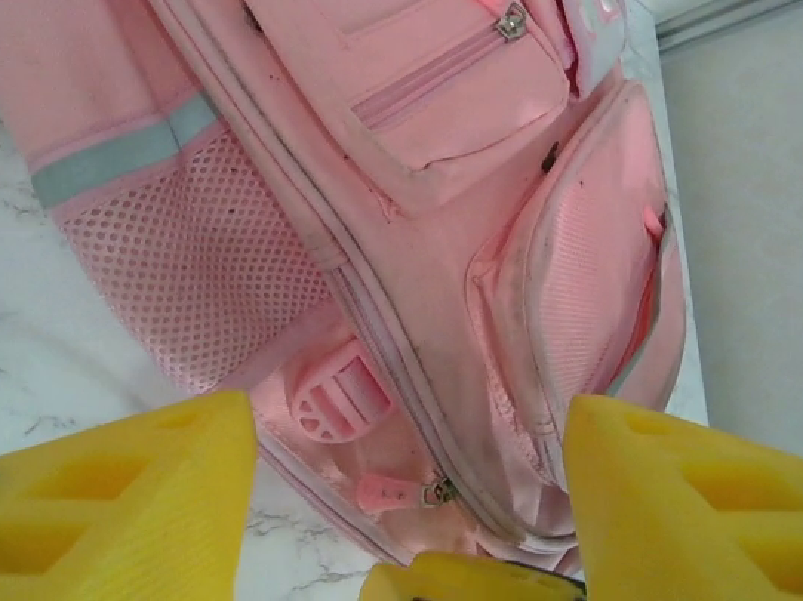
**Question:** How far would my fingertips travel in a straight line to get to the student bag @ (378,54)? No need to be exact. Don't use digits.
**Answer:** twelve centimetres

